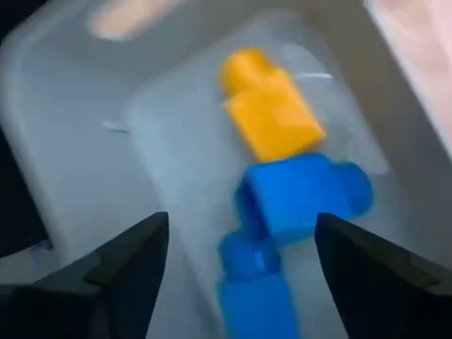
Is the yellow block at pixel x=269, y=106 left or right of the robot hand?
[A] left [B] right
[B]
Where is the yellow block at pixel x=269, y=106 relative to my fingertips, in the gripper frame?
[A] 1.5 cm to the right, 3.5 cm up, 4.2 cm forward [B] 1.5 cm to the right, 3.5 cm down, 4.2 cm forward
[A]
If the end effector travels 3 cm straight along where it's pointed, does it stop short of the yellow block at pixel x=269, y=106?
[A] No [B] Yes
[B]
